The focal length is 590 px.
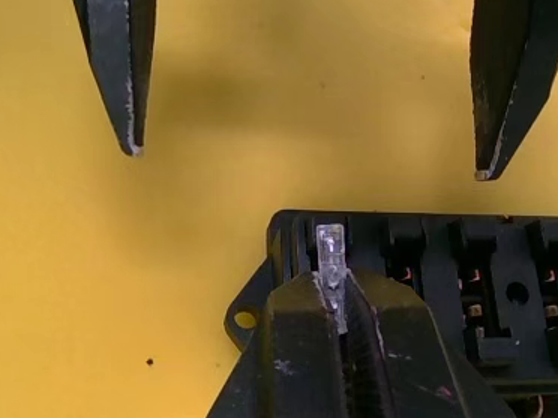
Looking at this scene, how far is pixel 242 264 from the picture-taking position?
14.1cm

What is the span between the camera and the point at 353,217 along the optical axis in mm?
127

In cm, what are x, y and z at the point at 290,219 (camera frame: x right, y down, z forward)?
(0.2, 0.2, 13.0)

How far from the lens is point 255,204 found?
0.15 m

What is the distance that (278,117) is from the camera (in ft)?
0.52

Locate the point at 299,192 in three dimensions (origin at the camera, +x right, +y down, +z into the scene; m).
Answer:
(0.005, -0.004, 0.151)

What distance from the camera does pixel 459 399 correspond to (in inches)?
2.53

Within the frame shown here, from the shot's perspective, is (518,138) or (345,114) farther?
(345,114)

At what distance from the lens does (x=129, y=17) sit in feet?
0.36

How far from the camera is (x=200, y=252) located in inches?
5.52

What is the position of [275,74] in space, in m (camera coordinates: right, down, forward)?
(-0.001, -0.037, 0.164)

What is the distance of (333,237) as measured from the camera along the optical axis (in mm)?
112

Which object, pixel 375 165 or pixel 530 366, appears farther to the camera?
pixel 375 165

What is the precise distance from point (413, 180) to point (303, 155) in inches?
1.17

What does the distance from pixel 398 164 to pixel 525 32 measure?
50mm

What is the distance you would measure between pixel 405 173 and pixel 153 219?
67 millimetres

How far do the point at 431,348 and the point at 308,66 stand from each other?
11.2cm

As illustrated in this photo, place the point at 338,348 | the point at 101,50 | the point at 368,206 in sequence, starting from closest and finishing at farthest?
the point at 338,348 → the point at 101,50 → the point at 368,206

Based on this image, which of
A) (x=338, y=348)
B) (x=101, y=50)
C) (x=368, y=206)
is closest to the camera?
(x=338, y=348)

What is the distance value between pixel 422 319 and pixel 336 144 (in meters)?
0.09

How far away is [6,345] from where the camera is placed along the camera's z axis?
0.414 feet

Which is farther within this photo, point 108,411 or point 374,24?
point 374,24

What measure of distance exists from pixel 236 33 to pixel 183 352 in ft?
0.29
